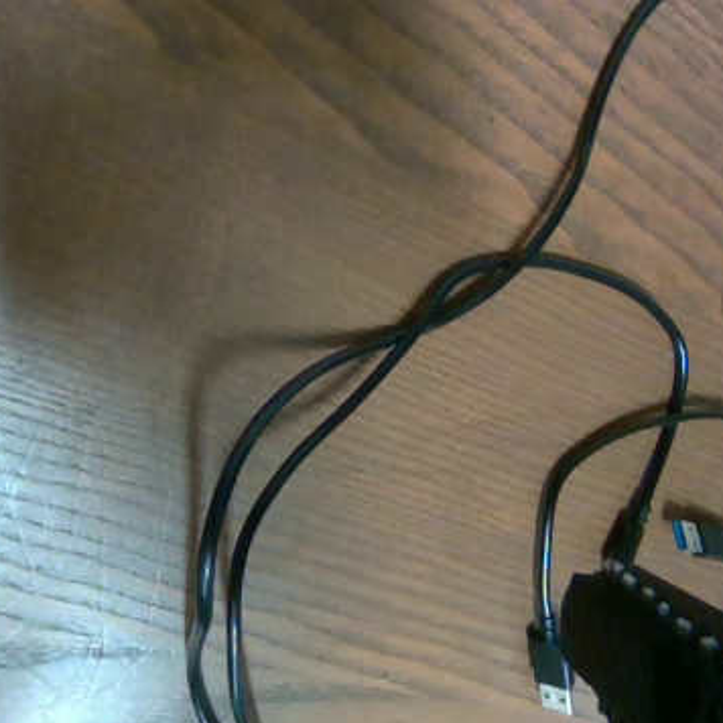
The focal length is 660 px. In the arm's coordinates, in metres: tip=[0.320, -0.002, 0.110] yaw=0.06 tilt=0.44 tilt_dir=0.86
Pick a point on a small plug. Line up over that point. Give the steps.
Small plug: pixel (547, 687)
Where the gripper would land: (149, 418)
Gap right in the image ≈ 0.159 m
Gap up in the image ≈ -0.122 m
Image right, in the arm's axes = (cos(yaw), sin(yaw)) = (cos(0.06), sin(0.06)) = (0.998, 0.060)
Image up, in the arm's axes = (-sin(yaw), cos(yaw)) = (-0.060, 0.998)
Move = gap right * image right + gap up * image up = 0.159 * (0.998, 0.060) + (-0.122) * (-0.060, 0.998) = (0.166, -0.112) m
Goal = tip + move = (0.320, -0.002) + (0.166, -0.112) = (0.486, -0.114) m
Length of the move = sqrt(0.166^2 + (-0.112)^2) = 0.200 m
Lined up to begin with (within 0.02 m)? 0.200 >= 0.02, so no
